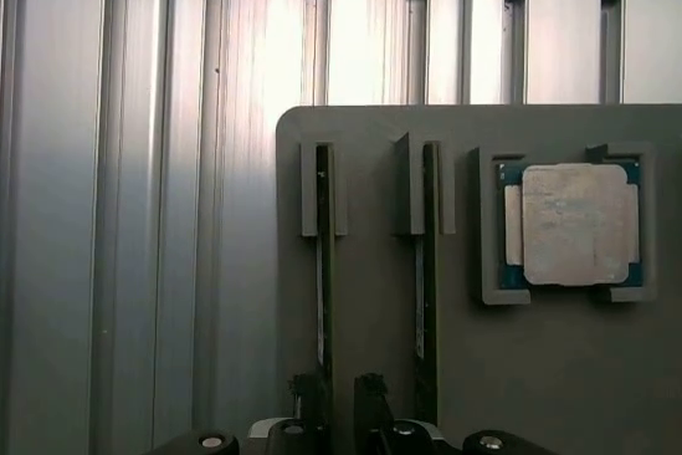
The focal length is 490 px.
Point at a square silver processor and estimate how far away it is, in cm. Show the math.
Pixel: (577, 205)
Opposite edges: (579, 164), (579, 285)
Apparent size = 285 - 164 = 121 px
True size ≈ 4.3 cm
Distance = focal length * true size / apparent size = 490 * 4.3 / 121 = 17.4 cm
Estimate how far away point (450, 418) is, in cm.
18.5
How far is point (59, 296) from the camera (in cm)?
19.0
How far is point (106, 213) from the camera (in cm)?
19.3
